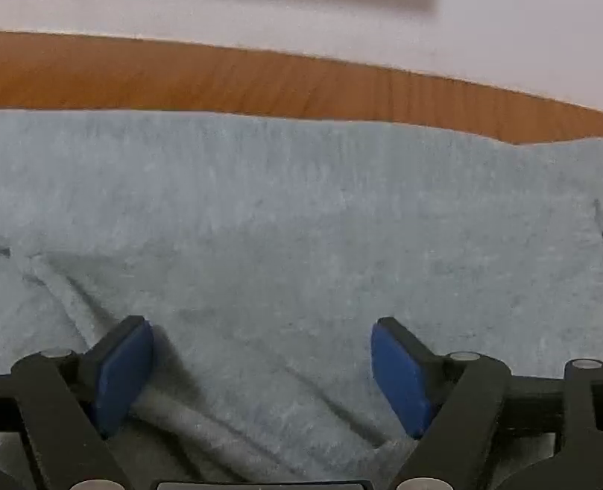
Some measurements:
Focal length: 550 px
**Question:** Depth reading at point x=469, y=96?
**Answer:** 30.6 cm.

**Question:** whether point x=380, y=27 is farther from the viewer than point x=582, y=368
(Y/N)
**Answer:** Y.

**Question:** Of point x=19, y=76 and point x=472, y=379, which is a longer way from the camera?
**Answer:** Point x=19, y=76.

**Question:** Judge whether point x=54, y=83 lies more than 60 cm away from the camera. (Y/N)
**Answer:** N.

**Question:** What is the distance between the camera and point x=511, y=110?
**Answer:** 30.0 cm.

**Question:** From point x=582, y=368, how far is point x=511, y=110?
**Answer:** 24.2 cm.

